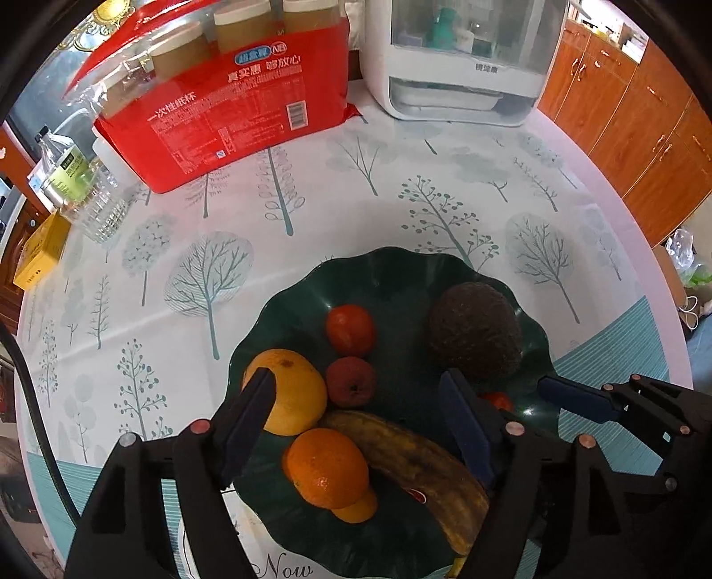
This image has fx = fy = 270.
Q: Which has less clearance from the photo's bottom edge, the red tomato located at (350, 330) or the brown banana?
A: The brown banana
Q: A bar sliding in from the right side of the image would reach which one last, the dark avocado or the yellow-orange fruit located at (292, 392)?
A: The yellow-orange fruit
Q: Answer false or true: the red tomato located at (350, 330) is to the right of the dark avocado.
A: False
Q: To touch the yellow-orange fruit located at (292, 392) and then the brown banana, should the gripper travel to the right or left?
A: Right
